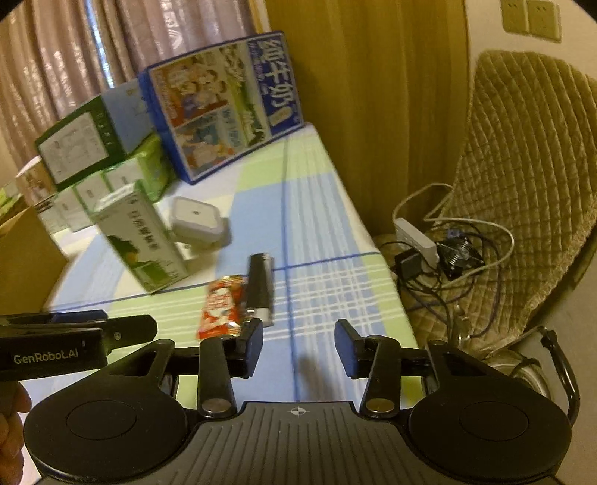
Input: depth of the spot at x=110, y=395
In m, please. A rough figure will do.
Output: 0.05 m
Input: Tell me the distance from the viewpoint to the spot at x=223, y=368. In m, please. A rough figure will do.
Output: 0.08 m
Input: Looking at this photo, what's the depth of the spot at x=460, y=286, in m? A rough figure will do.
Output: 0.59 m
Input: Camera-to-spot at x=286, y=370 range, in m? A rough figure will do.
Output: 0.20 m
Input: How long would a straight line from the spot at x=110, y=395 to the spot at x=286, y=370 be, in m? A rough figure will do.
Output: 0.16 m
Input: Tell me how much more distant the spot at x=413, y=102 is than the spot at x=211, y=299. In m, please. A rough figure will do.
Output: 0.34 m
